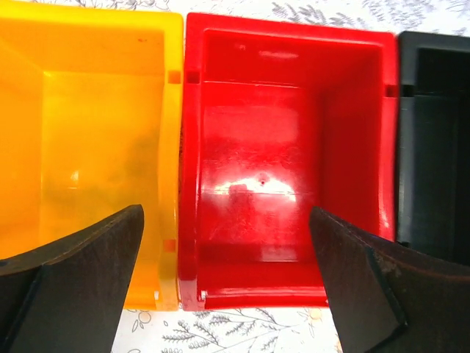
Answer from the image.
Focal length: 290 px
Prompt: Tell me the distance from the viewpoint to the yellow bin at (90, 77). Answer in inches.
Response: about 8.7in

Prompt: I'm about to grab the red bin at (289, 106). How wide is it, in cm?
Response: about 12.0cm

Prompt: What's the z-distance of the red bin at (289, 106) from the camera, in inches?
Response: about 9.2in

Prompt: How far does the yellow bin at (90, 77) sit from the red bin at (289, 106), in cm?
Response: about 15.8cm

